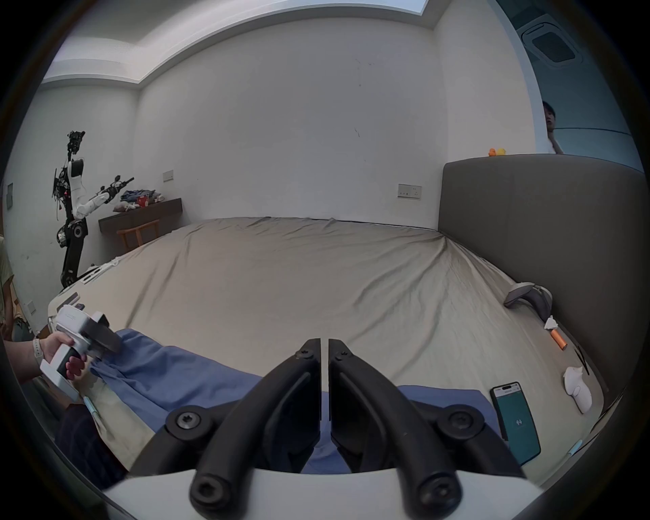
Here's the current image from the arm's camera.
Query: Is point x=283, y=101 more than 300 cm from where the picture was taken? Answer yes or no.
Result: No
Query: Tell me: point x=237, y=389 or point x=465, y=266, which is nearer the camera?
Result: Point x=237, y=389
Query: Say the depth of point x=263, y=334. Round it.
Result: 35 cm
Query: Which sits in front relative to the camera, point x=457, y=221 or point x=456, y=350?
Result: Point x=456, y=350
